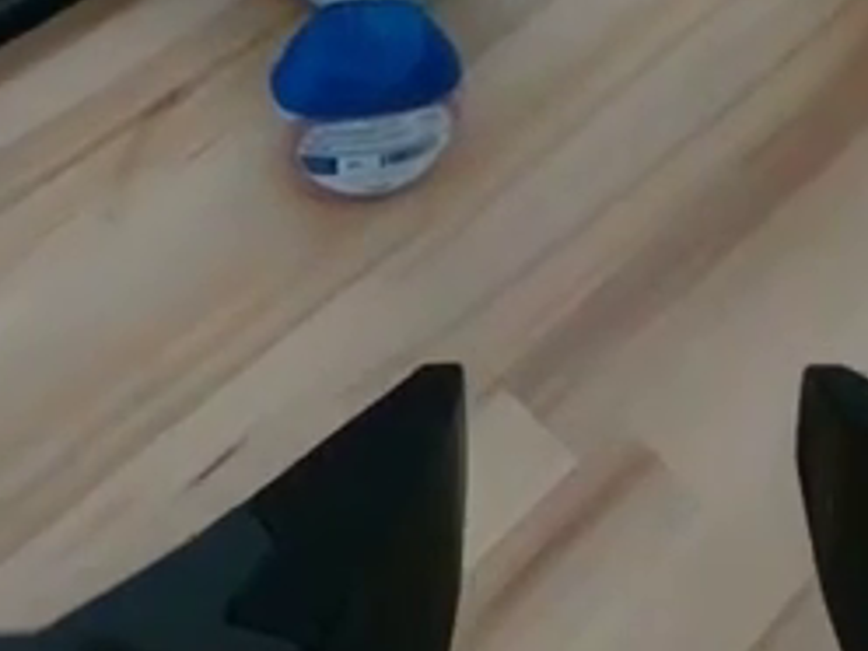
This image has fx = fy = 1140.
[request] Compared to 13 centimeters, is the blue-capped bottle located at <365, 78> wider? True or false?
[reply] False.
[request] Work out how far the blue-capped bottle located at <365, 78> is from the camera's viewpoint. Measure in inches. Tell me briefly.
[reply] The depth of the blue-capped bottle located at <365, 78> is 15.9 inches.
